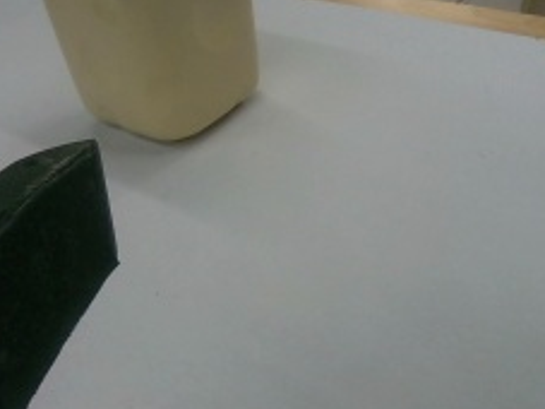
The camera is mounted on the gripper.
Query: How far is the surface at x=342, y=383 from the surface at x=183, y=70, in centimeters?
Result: about 16.6 centimeters
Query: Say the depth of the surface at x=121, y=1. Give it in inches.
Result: about 9.1 inches
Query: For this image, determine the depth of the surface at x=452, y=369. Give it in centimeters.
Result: about 16.9 centimeters
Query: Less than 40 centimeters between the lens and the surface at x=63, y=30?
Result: yes
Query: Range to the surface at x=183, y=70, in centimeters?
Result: about 26.0 centimeters
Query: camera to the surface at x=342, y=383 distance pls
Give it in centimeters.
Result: about 17.1 centimeters
